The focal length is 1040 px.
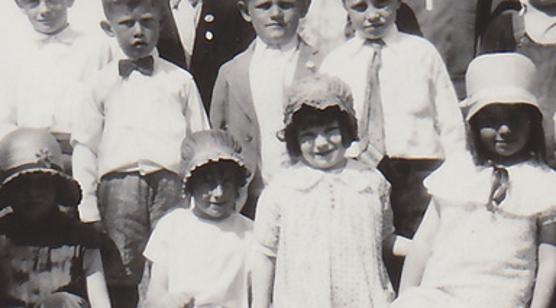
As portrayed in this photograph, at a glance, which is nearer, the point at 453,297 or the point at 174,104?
the point at 453,297

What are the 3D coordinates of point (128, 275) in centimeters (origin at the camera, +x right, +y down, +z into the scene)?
(-66, 54, 467)

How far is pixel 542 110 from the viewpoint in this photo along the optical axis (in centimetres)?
428

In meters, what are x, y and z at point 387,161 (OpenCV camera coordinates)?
(0.47, 0.03, 4.48)

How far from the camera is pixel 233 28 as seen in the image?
5392 millimetres

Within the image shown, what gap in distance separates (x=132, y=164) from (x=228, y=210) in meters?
0.54

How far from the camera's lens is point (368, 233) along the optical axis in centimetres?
413

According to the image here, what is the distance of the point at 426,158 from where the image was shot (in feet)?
14.6

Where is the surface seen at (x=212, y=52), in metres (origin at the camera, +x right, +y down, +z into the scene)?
(-0.33, -0.52, 5.34)

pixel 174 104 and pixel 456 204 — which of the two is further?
pixel 174 104

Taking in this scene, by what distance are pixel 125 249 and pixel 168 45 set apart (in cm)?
117

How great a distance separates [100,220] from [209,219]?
1.99ft

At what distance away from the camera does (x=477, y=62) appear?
13.1 ft

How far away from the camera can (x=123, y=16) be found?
4.70m

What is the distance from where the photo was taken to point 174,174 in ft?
15.4

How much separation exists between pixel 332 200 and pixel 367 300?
0.41 meters

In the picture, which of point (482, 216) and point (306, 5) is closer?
point (482, 216)

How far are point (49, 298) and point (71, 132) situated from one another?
93cm

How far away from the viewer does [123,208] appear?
4.67 metres

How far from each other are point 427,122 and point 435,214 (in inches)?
21.1

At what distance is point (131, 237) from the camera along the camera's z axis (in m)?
4.67
